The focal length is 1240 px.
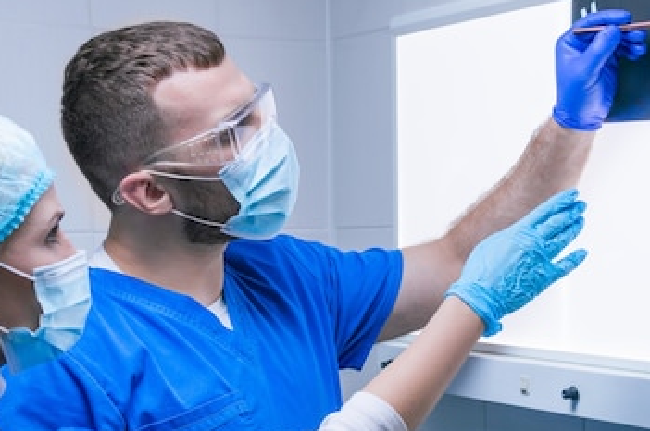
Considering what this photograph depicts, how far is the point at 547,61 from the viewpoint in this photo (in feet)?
5.79

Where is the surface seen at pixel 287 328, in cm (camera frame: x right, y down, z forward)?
(-5, 15, 159)

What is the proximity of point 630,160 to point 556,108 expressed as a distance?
0.12m

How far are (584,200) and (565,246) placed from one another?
0.50ft

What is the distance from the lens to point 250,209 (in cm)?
151

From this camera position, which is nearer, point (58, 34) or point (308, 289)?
point (308, 289)

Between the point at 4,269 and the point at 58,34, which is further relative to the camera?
the point at 58,34

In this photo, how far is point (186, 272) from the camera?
1.54 m

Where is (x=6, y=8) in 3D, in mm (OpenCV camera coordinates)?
(-553, -360, 2163)

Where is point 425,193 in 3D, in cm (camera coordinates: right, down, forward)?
(17, -4, 204)

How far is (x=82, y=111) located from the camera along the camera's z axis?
1537 mm

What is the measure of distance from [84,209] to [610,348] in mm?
992

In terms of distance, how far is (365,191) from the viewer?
2311 millimetres

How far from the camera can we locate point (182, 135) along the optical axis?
1497mm

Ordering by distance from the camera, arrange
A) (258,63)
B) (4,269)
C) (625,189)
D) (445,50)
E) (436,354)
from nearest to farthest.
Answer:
(4,269), (436,354), (625,189), (445,50), (258,63)

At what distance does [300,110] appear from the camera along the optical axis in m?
2.40

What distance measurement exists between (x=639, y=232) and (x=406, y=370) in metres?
0.47

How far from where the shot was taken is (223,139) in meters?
1.50

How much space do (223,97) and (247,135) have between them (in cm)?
6

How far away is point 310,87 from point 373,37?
0.64ft

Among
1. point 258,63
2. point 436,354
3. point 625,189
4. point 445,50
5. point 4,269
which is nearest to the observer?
point 4,269

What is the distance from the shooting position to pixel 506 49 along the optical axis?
185cm

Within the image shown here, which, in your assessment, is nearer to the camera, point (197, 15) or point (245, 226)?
point (245, 226)
